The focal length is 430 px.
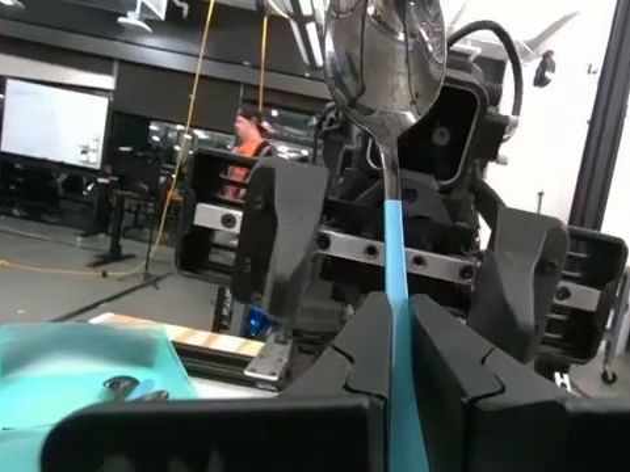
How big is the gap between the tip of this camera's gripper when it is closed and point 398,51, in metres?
0.076

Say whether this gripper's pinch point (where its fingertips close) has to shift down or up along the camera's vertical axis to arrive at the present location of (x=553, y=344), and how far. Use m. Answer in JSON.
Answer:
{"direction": "down", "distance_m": 0.028}

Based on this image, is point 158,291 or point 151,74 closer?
point 158,291

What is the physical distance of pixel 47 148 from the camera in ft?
15.627

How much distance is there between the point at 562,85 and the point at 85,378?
16.780 ft

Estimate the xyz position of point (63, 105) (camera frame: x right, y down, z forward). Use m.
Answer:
(-2.617, -1.371, 4.745)

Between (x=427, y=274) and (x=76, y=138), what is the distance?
210.41 inches

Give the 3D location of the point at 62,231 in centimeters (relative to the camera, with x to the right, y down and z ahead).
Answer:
(-265.2, -4.7, 477.8)

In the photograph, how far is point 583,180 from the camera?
1.856 ft

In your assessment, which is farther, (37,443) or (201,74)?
(201,74)

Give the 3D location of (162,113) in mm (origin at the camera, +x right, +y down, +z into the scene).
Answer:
(-1619, -1315, 4749)

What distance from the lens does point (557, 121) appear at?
4361mm

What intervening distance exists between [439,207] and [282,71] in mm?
4857

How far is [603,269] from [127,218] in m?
4.976

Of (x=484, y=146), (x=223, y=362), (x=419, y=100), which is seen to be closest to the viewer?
(x=419, y=100)

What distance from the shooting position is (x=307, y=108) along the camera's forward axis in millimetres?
4719

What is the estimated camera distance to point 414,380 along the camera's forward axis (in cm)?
8.9

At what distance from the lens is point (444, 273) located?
0.171 m

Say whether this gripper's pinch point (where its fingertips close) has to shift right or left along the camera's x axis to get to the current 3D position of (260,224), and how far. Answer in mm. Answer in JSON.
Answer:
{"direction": "left", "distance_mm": 43}

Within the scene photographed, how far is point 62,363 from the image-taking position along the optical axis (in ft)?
1.957

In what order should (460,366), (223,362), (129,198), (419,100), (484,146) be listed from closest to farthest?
(460,366) → (419,100) → (484,146) → (223,362) → (129,198)

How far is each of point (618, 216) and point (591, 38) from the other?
170.1 cm

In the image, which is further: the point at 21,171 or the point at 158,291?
the point at 21,171

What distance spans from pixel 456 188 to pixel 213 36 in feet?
16.748

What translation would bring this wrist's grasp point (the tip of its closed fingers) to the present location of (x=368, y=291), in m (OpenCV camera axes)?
(0.002, 0.004, 0.079)

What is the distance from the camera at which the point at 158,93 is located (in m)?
4.748

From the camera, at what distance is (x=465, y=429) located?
59mm
